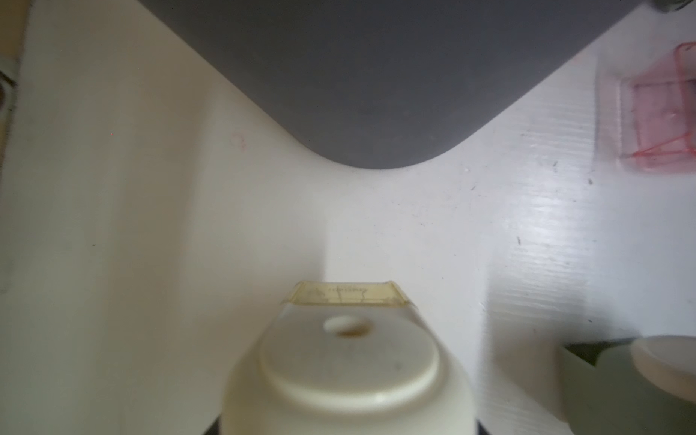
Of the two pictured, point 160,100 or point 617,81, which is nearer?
point 617,81

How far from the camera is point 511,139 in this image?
0.533 ft

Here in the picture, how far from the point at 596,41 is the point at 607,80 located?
24 millimetres

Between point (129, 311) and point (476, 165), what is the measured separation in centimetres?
27.2

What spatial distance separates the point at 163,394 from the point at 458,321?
0.713 feet

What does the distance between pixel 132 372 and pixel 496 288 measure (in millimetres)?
267

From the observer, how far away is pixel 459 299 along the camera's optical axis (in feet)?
0.53

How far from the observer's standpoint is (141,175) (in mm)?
195

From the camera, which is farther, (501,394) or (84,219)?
(84,219)

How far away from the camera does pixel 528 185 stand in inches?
6.30

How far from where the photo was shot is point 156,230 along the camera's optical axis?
192 mm

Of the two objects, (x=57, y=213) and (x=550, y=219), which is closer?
(x=550, y=219)

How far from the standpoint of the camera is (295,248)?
0.579ft

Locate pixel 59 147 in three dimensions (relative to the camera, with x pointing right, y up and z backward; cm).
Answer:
(-23.7, 5.4, -20.5)

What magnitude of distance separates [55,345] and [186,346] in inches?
4.43

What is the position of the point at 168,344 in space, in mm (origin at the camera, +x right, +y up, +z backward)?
(-134, -89, -187)

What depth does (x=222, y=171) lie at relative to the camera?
7.35 inches

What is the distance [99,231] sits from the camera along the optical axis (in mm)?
198

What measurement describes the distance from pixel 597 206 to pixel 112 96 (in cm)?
35.8

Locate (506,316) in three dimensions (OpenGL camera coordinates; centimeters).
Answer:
(10.0, -5.8, -15.8)

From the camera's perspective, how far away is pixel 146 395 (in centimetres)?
18.7
